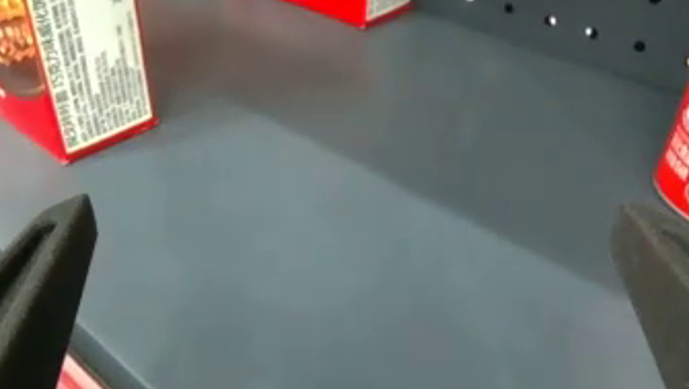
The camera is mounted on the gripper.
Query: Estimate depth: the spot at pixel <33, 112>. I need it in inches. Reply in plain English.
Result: 11.5 in or so.
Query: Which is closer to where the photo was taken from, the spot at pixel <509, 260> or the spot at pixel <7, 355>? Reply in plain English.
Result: The spot at pixel <7, 355> is closer to the camera.
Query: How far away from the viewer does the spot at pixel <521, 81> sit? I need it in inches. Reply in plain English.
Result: Its depth is about 14.5 in.
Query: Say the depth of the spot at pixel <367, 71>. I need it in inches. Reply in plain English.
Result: Estimated at 14.6 in.
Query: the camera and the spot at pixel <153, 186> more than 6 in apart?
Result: yes
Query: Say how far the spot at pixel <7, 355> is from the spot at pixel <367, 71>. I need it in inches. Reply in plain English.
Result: Looks like 12.1 in.
